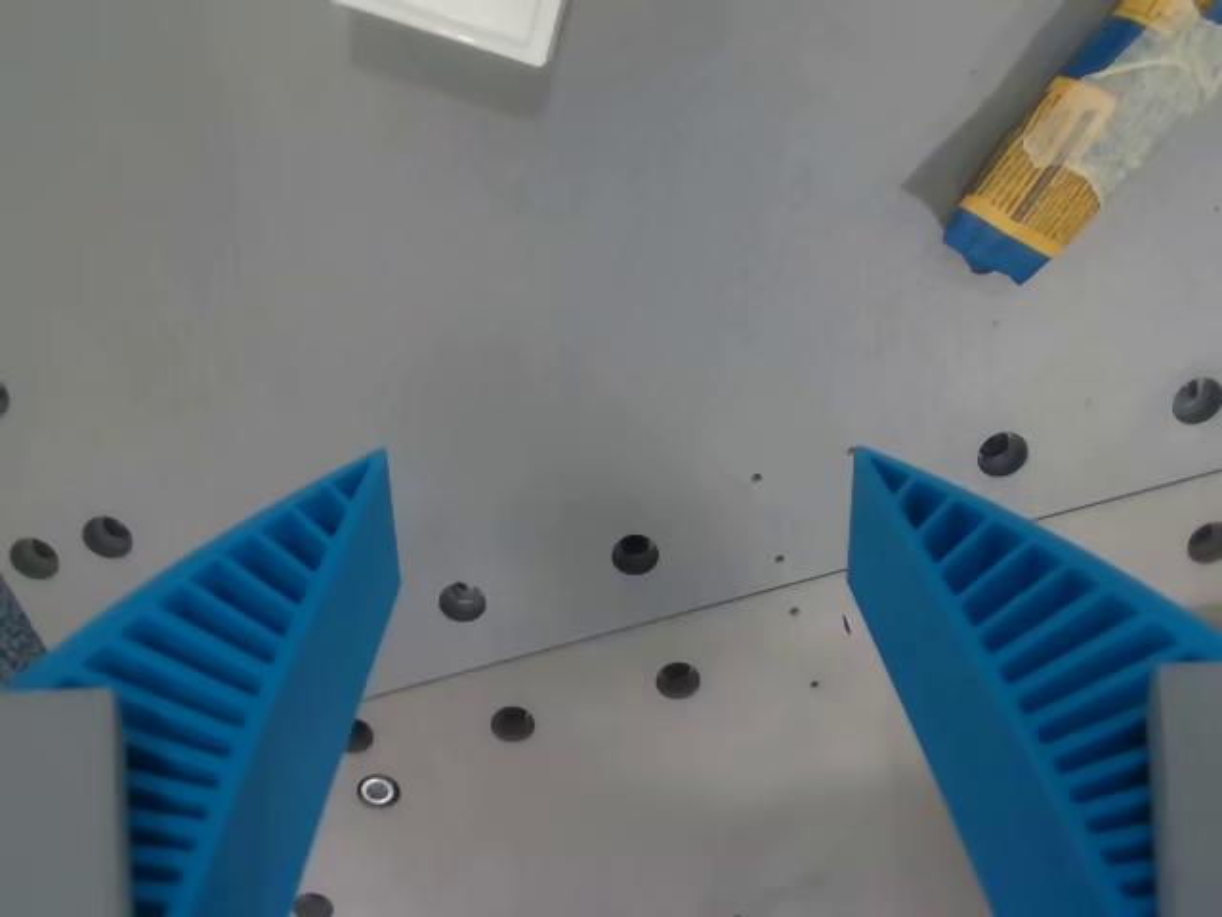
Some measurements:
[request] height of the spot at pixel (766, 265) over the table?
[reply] 0.0 in
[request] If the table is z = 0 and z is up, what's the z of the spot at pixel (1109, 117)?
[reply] 1.1 in
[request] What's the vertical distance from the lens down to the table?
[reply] 15.2 in
